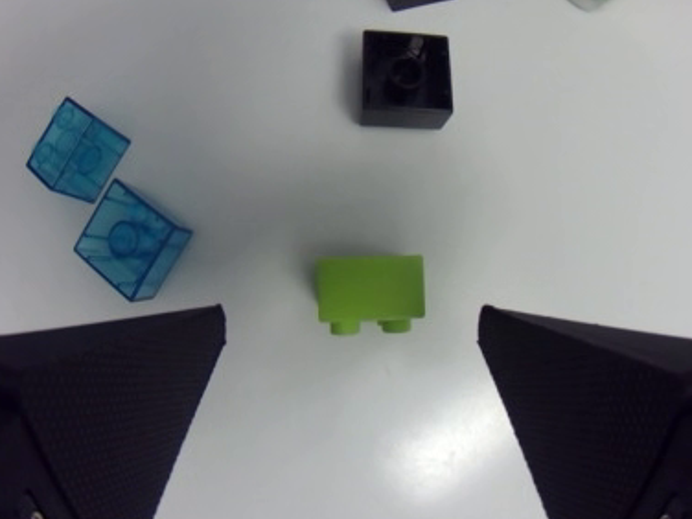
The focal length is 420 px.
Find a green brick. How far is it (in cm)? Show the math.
Location: (367, 286)
Endpoints: (317, 296), (424, 293)
Apparent span = sqrt((424 - 317)^2 + (296 - 293)^2) = 107 px
True span: about 3.1 cm
Distance = focal length * true span / apparent span = 420 * 3.1 / 107 = 12.2 cm
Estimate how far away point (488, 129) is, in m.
0.16
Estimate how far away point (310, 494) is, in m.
0.14
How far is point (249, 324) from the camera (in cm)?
14.7
